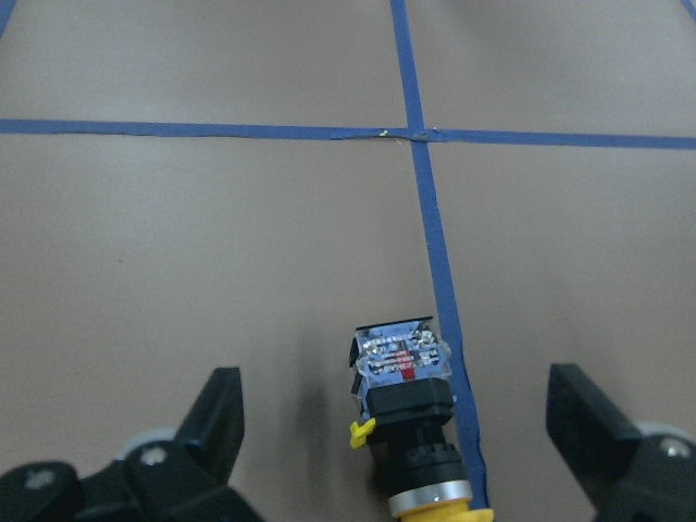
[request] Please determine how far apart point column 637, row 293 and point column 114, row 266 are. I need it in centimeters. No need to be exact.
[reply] 25 cm
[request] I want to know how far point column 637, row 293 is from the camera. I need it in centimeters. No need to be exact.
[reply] Looks like 25 cm.
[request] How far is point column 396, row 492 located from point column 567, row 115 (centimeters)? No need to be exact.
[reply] About 25 cm, straight-line.
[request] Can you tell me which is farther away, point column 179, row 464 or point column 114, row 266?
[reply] Probably point column 114, row 266.
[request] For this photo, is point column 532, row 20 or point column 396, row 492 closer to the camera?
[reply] That would be point column 396, row 492.
